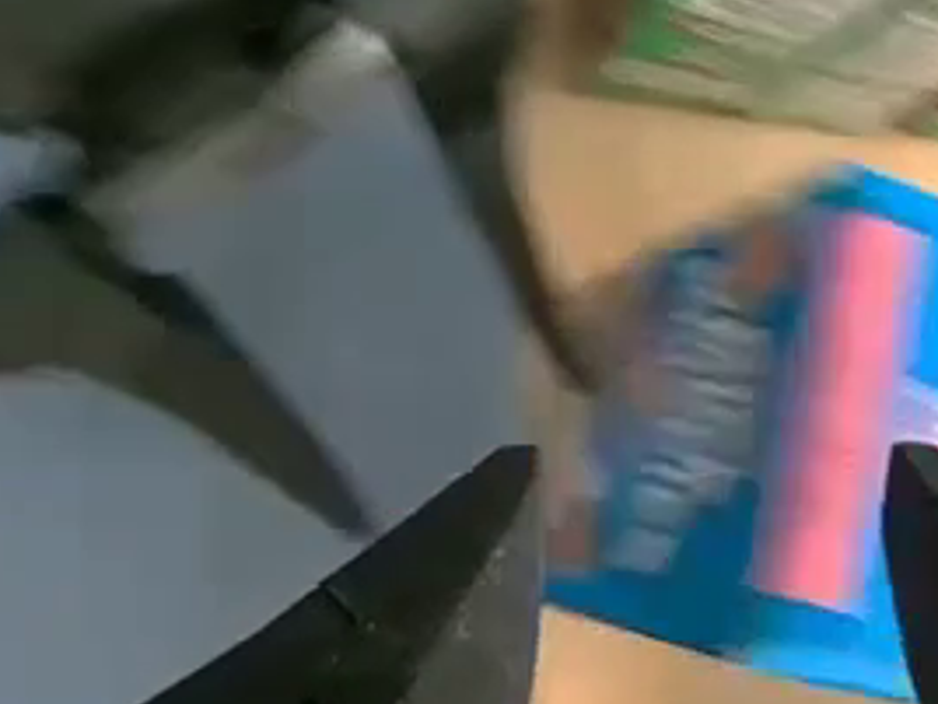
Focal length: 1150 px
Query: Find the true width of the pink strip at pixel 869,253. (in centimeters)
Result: It's about 1.3cm across.
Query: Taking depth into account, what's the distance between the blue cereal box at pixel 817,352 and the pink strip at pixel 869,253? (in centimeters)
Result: About 1.6cm, straight-line.
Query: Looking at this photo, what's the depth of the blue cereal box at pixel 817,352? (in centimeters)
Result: It's 16.2cm away.
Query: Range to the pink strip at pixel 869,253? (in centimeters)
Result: About 16.4cm from the camera.
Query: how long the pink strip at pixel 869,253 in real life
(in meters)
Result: 0.055m or so.
